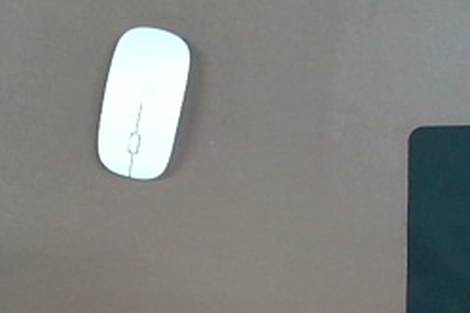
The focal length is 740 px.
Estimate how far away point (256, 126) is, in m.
0.57
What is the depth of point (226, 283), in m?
0.60
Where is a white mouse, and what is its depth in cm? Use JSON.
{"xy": [150, 63], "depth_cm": 55.0}
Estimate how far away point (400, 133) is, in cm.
57.5
